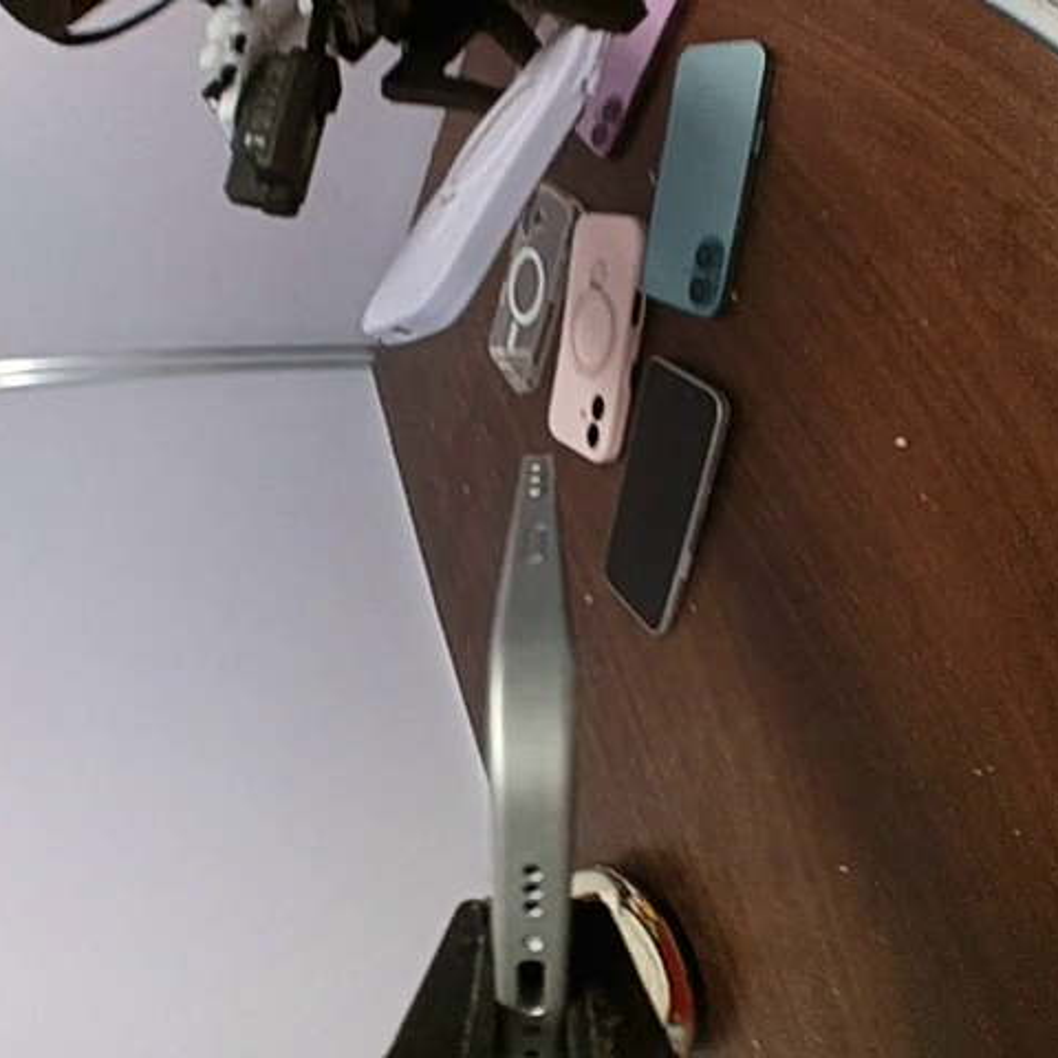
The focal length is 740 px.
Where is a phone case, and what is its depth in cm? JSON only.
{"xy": [605, 307], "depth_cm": 43.0}
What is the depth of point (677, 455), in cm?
38.5
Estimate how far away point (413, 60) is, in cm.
25.0
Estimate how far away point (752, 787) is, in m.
0.362
